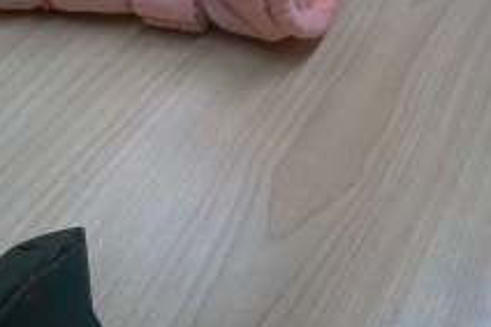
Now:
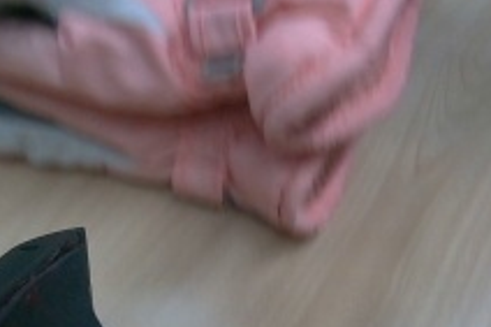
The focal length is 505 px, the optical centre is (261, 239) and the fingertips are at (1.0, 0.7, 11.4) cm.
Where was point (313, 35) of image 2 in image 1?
out of view
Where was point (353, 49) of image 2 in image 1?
out of view
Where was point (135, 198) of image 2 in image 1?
[91, 35]
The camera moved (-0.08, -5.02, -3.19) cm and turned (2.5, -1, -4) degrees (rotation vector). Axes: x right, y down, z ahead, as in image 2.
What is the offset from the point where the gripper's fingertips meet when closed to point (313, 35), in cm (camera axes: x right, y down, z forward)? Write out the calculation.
Match in image 1: out of view, so can't triangulate
Depth by eye ≈ 14.9 cm
Right of the camera = (x − centre x) × depth ÷ focal length = (313 − 261) × 14.9 ÷ 505 = 1.5 cm
Down from the camera = (y − centre y) × depth ÷ focal length = (35 − 239) × 14.9 ÷ 505 = -6.0 cm
Offset = (right, down, depth) − fingertips = (1.5, -6.0, 14.9) − (1.0, 0.7, 11.4) = (0.5, -6.7, 3.5) cm
Between the fingers? no
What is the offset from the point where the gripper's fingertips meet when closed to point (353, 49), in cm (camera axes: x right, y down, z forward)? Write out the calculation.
Match in image 1: out of view, so can't triangulate
Depth by eye ≈ 15.1 cm
Right of the camera = (x − centre x) × depth ÷ focal length = (353 − 261) × 15.1 ÷ 505 = 2.8 cm
Down from the camera = (y − centre y) × depth ÷ focal length = (49 − 239) × 15.1 ÷ 505 = -5.7 cm
Offset = (right, down, depth) − fingertips = (2.8, -5.7, 15.1) − (1.0, 0.7, 11.4) = (1.8, -6.4, 3.7) cm
Between the fingers? no
